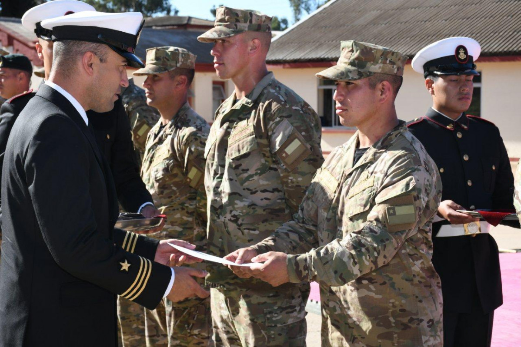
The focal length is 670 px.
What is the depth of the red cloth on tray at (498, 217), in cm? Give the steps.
Edge pixels: (482, 217), (518, 219)
Actual span ≈ 18.9 cm
Apparent span = √((518 - 482)² + (219 - 217)²) = 36 px
Distance from the camera = focal length · actual span / apparent span = 670 · 18.9 / 36 = 351.7 cm
